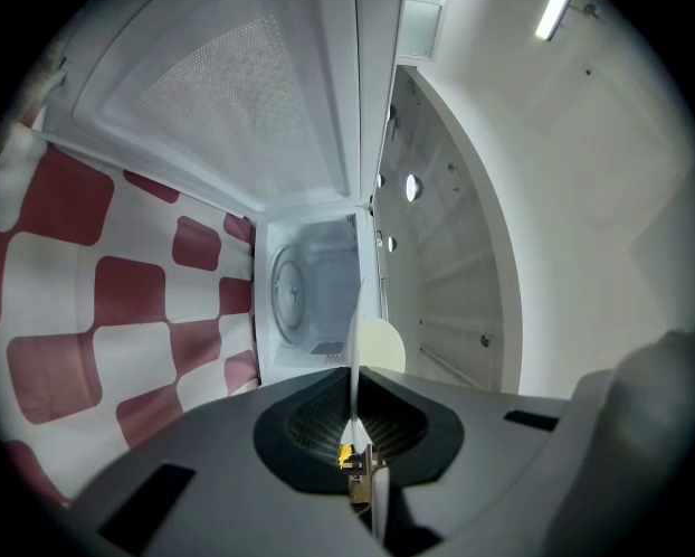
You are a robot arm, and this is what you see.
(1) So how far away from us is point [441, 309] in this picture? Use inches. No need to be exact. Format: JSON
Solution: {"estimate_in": 148}
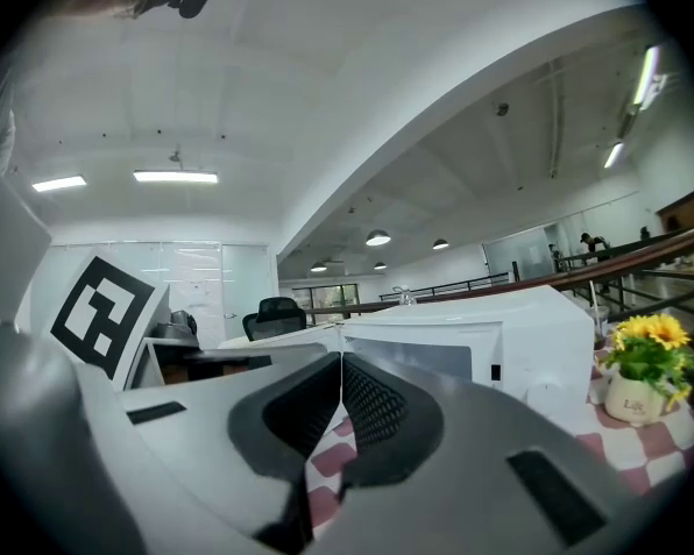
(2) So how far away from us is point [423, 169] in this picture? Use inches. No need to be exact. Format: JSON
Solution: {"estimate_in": 108}
